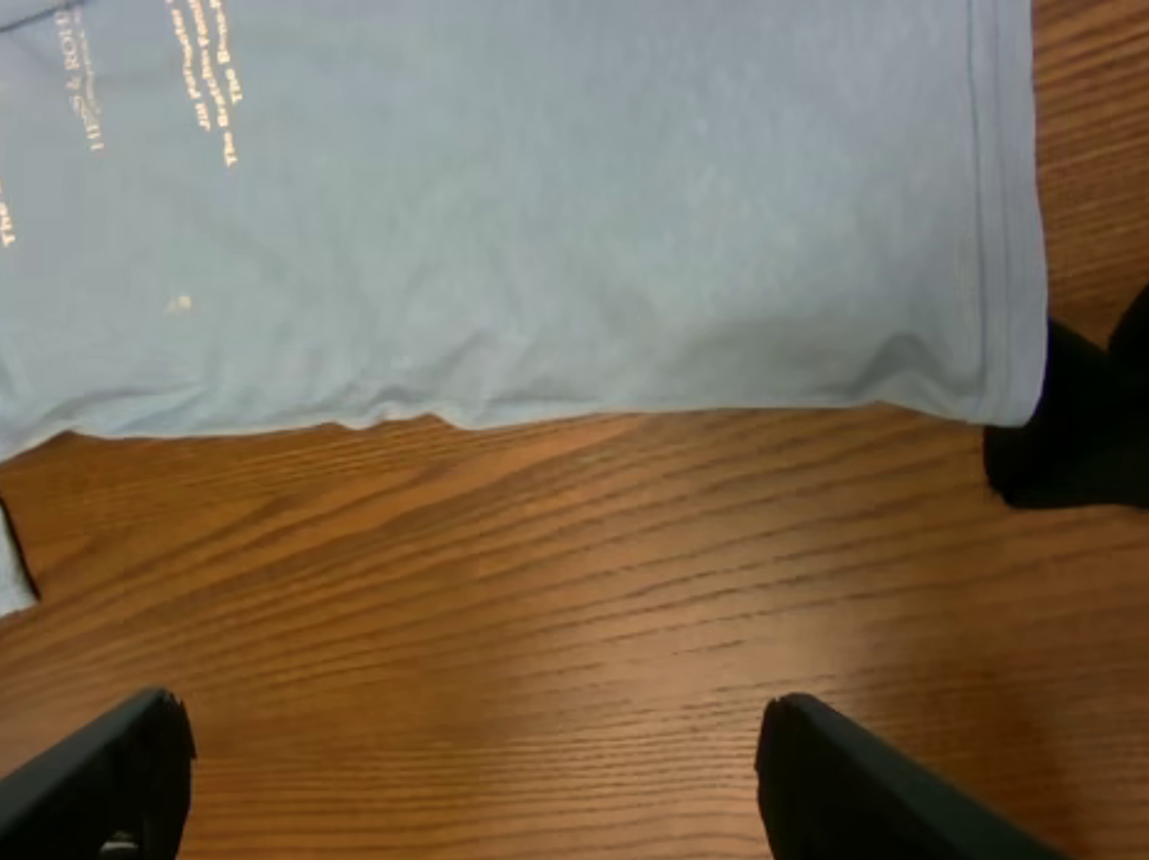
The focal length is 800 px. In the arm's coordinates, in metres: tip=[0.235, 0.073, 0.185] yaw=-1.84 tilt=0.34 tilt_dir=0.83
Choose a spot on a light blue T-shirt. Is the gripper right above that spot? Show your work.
Light blue T-shirt: pixel (137, 218)
Spot straight below the gripper: (649, 396)
Gap right in the image ≈ -0.209 m
Gap up in the image ≈ 0.058 m
Image right, in the arm's axes = (cos(yaw), sin(yaw)) = (cos(-1.84), sin(-1.84)) = (-0.266, -0.964)
Image up, in the arm's axes = (-sin(yaw), cos(yaw)) = (0.964, -0.266)
Move = gap right × image right + gap up × image up = -0.209 × (-0.266, -0.964) + 0.058 × (0.964, -0.266) = (0.112, 0.186) m
New position = tip + move = (0.235, 0.073) + (0.112, 0.186) = (0.347, 0.259) m
Distance to move = √(0.112² + 0.186²) = 0.217 m
Lined up (within 0.02 m)? 0.217 ≥ 0.02, so no
